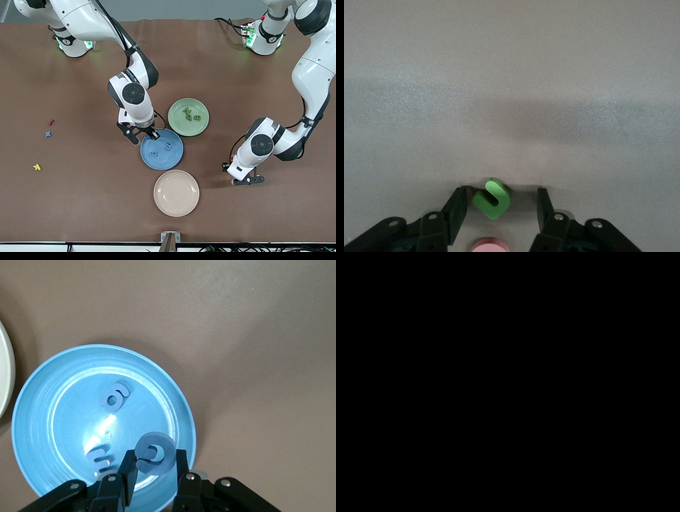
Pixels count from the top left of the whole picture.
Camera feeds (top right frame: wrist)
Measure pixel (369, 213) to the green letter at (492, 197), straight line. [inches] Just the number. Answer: 3.8
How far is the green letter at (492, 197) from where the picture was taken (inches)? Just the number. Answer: 6.2
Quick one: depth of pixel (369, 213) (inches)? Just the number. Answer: 6.2
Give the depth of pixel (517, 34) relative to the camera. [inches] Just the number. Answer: 5.8
